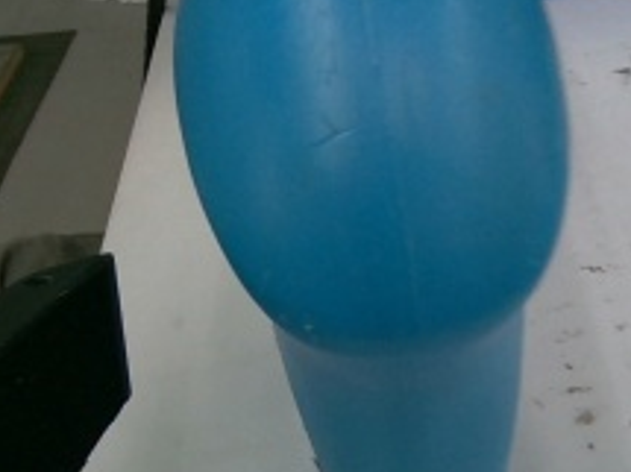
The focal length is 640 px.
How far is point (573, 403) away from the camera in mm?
207

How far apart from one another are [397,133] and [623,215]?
220mm

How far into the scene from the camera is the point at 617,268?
0.24 metres

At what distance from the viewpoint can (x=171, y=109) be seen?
351mm

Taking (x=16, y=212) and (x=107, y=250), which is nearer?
(x=107, y=250)

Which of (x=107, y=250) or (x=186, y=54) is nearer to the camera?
(x=186, y=54)

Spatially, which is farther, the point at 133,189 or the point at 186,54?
the point at 133,189

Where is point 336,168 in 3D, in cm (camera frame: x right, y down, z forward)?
(0.2, -0.7, 7.0)

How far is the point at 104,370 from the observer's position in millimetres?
89

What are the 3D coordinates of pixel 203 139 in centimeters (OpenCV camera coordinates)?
(-1.3, -1.2, 8.0)

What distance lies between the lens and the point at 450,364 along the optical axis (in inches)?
3.37

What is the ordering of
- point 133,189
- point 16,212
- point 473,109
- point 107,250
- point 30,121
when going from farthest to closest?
point 30,121 > point 16,212 > point 133,189 > point 107,250 > point 473,109

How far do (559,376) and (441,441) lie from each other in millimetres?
129

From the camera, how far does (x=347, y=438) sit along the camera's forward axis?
0.341 feet

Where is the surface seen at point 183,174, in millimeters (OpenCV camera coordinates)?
(-63, -30, 315)

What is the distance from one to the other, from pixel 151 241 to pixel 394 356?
22.6cm

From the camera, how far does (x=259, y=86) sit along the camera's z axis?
0.240 feet

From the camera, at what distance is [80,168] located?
133.4 cm

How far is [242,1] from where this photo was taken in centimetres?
7.5

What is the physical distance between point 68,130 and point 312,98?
4.821 ft

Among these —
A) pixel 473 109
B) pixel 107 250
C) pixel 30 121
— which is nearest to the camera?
pixel 473 109
